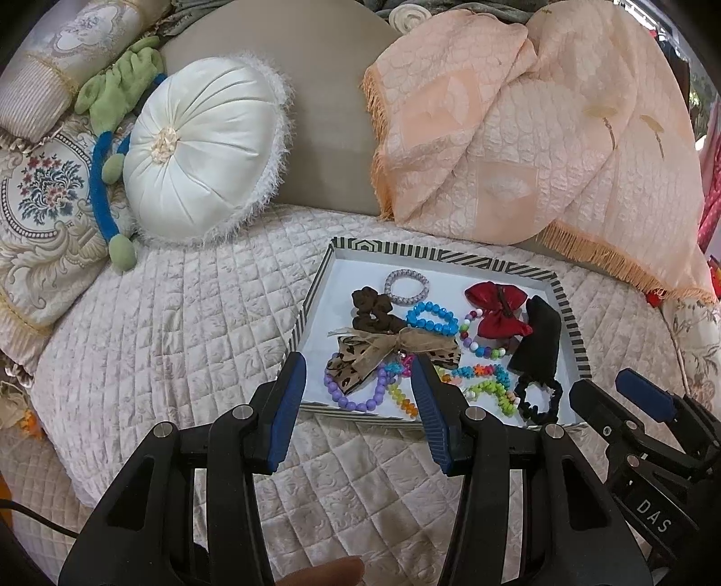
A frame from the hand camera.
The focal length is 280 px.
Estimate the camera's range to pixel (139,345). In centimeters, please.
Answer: I'd estimate 28.2 centimetres.
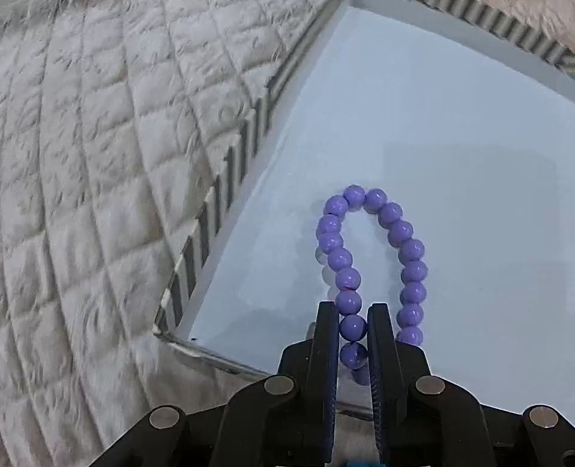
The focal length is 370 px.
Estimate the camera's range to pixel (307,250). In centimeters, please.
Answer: I'd estimate 14.9 centimetres.
